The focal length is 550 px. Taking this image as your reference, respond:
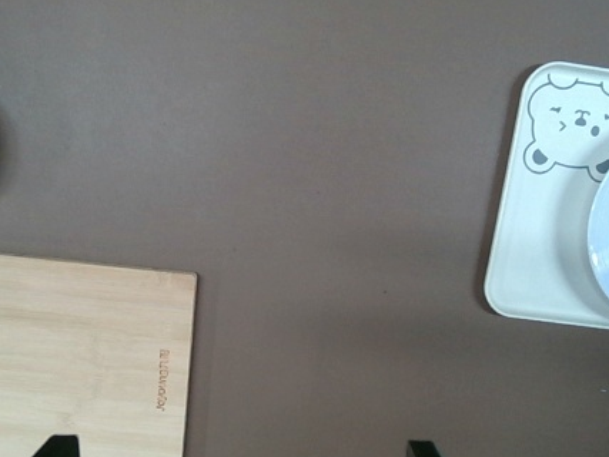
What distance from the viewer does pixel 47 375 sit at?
0.57 metres

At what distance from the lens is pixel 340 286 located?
591 mm

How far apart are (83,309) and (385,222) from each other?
33.0 centimetres

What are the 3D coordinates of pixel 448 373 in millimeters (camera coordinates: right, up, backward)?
(158, -161, -608)

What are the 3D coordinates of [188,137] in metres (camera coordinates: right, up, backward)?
(-0.118, 0.093, -0.566)

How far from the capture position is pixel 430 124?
0.58 metres

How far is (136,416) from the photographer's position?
1.903ft

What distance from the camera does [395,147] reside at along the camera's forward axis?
581mm

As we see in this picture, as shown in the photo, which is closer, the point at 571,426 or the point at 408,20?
the point at 408,20

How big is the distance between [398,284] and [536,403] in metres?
0.21

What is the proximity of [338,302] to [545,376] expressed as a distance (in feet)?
0.81

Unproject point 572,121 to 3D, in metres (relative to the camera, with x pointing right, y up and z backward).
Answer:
(0.276, 0.110, -0.588)

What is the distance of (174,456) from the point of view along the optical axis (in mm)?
588

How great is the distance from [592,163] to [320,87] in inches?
11.63

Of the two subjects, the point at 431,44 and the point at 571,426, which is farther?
the point at 571,426

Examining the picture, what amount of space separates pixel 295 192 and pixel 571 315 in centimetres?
32.7

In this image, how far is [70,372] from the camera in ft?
1.87

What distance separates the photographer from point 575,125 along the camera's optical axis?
0.59 m

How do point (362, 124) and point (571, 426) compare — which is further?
point (571, 426)

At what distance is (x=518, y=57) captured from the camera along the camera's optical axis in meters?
0.58

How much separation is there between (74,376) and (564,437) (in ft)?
1.80
